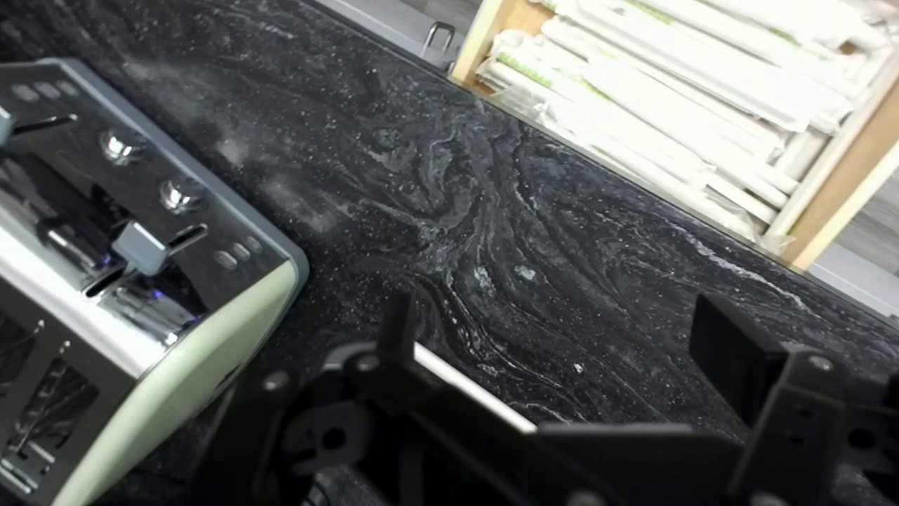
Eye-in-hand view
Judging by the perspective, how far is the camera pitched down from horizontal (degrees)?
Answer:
67
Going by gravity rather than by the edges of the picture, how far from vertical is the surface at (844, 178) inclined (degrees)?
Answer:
3
